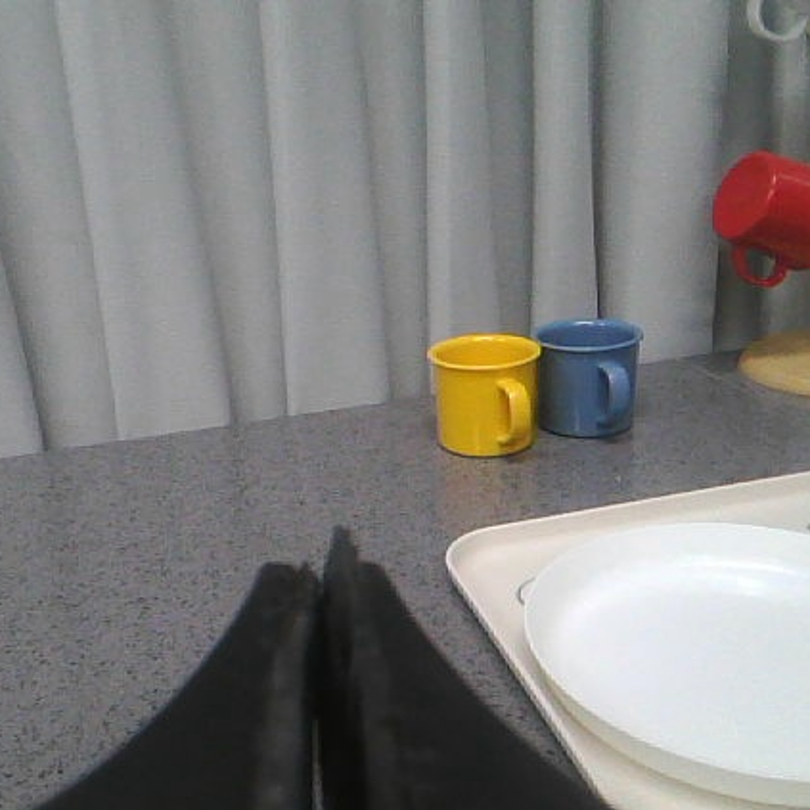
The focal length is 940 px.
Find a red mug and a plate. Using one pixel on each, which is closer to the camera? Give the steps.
Red mug: pixel (786, 209), depth: about 67.3 cm
Plate: pixel (755, 661), depth: about 41.3 cm
Compare the depths: 41.3 < 67.3
Answer: plate
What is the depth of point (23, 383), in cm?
71.6
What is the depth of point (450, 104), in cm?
70.8
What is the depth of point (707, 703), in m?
0.390
